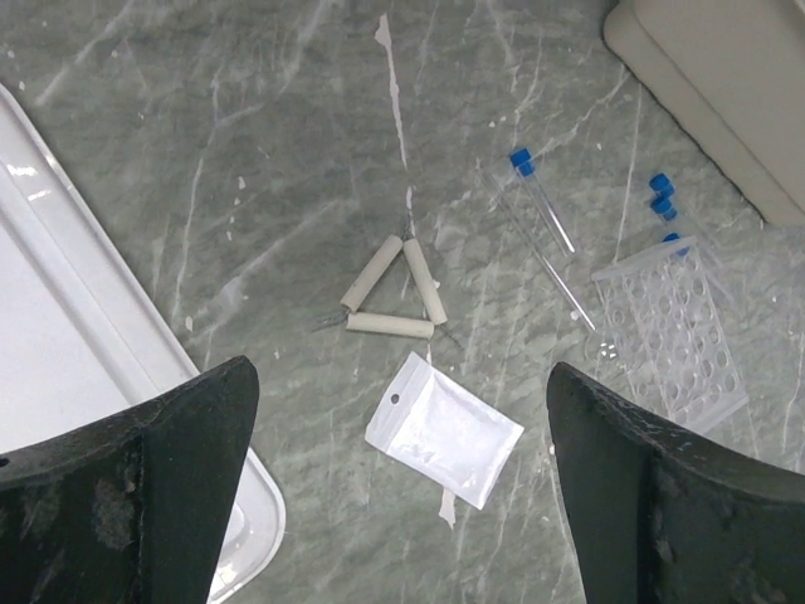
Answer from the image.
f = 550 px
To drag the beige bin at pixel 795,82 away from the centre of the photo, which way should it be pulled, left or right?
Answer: Right.
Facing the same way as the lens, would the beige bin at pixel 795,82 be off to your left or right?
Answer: Right.
